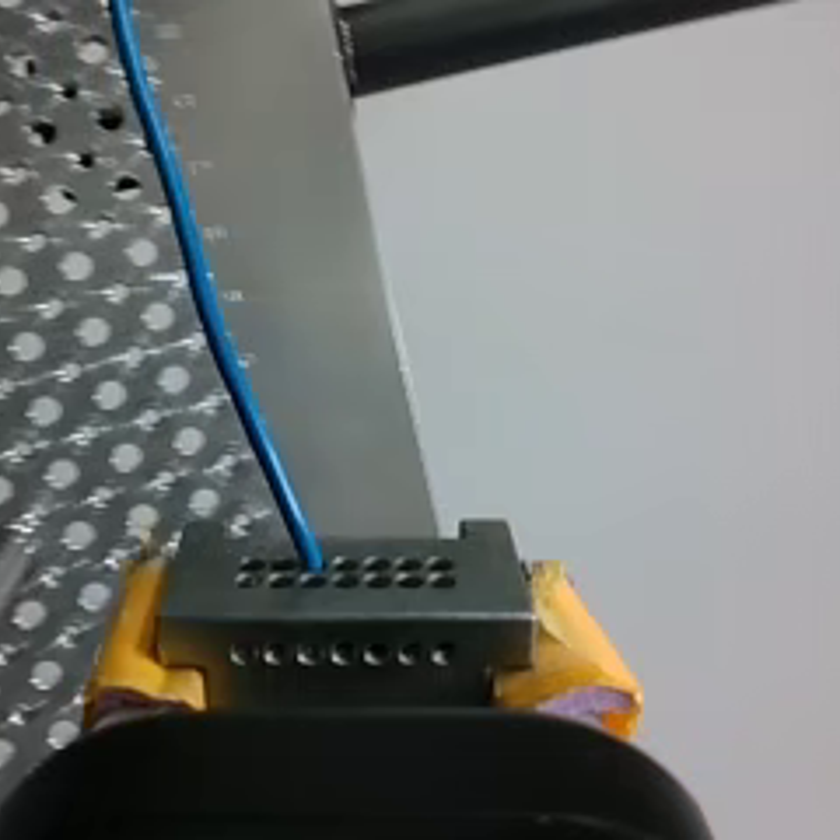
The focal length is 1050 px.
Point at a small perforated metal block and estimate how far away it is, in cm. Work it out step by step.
Position in the image: (390, 628)
Opposite edges: (162, 614), (530, 614)
Size in pixels = 530 − 162 = 368 px
True size ≈ 4.0 cm
Distance from the camera = focal length × true size / size in pixels = 1050 × 4.0 / 368 = 11.4 cm
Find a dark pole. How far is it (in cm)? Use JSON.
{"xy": [411, 40], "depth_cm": 35.5}
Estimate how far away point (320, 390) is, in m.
0.334
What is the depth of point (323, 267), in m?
0.330
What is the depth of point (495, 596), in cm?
11.6
